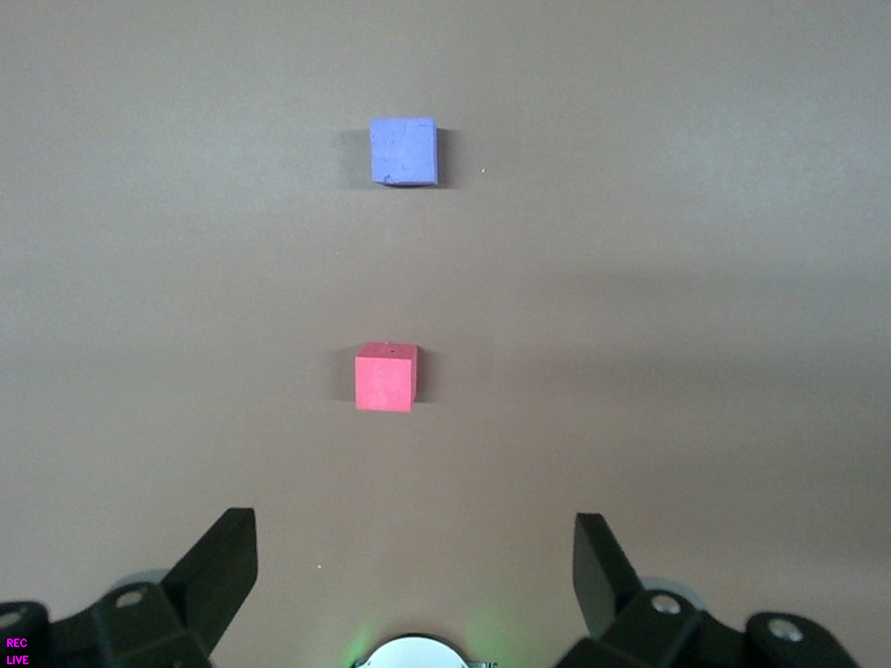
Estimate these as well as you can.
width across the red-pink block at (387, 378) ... 6.5cm
